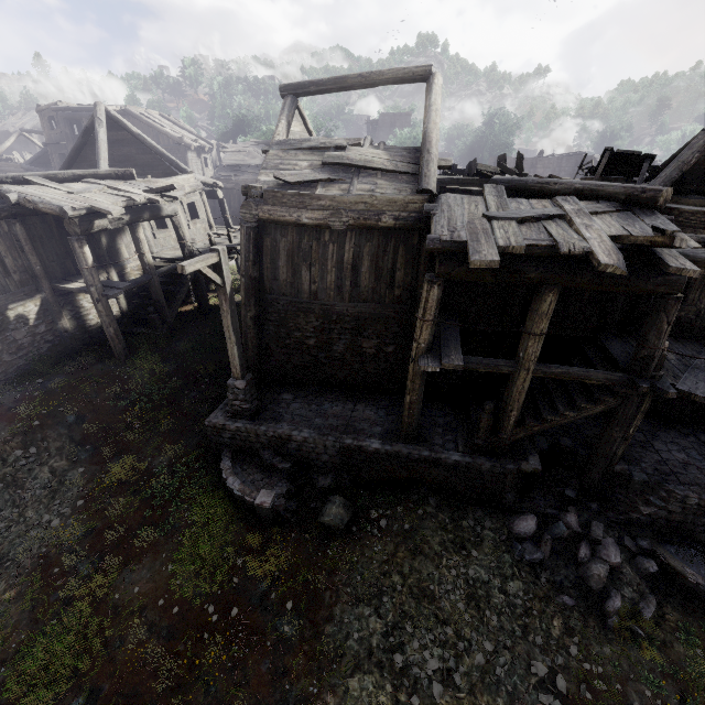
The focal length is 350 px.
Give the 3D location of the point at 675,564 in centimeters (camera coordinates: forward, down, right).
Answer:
(759, 457, 696)

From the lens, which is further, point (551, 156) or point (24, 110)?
point (24, 110)

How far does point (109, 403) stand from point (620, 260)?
1399 centimetres

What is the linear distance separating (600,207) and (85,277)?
14366mm

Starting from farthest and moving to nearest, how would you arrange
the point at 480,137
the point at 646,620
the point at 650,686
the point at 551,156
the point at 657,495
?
the point at 480,137
the point at 551,156
the point at 657,495
the point at 646,620
the point at 650,686

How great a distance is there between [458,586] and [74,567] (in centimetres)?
878

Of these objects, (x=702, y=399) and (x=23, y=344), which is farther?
(x=23, y=344)

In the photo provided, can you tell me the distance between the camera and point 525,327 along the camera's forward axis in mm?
7512

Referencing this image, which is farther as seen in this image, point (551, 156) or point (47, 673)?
point (551, 156)

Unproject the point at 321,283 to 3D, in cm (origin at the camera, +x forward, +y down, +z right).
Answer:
(1009, -197, -90)

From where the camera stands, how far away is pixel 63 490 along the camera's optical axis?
970cm

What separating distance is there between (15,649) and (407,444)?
9109 millimetres

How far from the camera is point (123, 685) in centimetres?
656

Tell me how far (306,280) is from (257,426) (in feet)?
14.3

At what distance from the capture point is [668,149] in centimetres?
7988

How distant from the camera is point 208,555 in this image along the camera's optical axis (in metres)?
8.07

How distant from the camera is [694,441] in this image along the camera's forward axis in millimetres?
9406

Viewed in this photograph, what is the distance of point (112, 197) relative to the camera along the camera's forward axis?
1184 centimetres

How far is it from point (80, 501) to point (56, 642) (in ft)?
11.8

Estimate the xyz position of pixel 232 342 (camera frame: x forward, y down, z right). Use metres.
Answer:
(9.34, -0.28, -3.17)

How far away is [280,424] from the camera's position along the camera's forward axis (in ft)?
33.1

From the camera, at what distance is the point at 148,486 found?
9.79m

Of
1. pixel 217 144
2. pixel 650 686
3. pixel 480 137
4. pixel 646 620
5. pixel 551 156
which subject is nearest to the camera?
pixel 650 686
